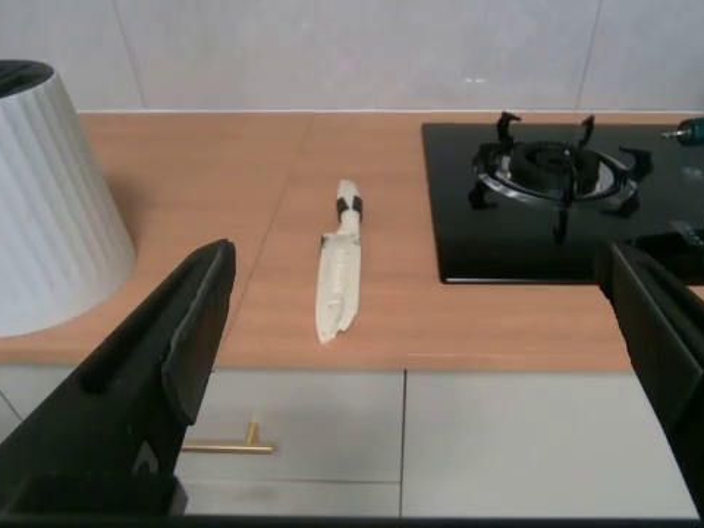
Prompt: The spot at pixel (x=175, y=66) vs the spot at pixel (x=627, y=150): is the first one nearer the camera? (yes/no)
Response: No.

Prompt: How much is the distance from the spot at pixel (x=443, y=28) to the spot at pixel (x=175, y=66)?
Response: 479 mm.

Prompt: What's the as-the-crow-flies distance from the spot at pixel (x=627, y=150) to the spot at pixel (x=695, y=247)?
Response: 259 mm.

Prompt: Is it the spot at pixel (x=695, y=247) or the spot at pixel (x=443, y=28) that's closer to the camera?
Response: The spot at pixel (x=695, y=247).

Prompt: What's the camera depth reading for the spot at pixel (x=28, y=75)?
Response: 405 mm.

